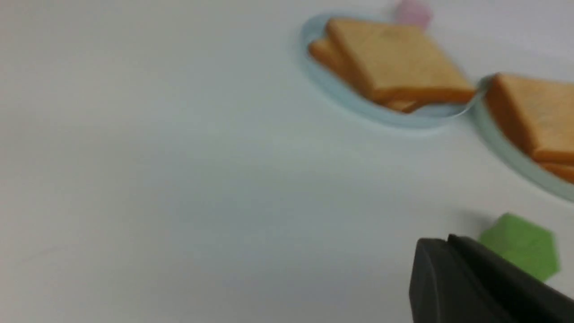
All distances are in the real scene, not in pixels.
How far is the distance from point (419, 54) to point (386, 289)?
0.836ft

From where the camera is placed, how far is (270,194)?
11.02 inches

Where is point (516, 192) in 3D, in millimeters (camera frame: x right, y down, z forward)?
(198, 22, 355)

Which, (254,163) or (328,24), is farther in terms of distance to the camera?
(328,24)

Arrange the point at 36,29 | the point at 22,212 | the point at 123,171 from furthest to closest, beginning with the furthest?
the point at 36,29 → the point at 123,171 → the point at 22,212

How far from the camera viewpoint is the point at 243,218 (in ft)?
0.852

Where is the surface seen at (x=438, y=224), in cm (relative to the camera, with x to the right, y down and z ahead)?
(11.1, 4.4, 30.2)

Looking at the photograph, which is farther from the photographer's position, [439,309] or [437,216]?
[437,216]

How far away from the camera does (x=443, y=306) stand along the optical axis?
0.289 feet

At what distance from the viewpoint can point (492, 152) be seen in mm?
387

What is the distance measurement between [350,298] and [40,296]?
0.539 ft

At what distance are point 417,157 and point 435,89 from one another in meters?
0.072

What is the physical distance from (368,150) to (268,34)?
6.99 inches

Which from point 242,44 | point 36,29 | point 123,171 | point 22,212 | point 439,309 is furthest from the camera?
point 242,44

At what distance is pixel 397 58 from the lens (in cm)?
38.9

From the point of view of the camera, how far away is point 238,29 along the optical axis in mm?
418

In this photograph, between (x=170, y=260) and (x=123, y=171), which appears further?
(x=123, y=171)

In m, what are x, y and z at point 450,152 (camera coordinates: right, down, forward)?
(0.147, -0.012, 0.369)

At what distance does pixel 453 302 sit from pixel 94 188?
22.1 cm

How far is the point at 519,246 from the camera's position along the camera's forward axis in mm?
260

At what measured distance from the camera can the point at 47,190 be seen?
23.7 centimetres

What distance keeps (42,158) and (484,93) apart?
0.413 metres

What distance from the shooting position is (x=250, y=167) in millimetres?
291
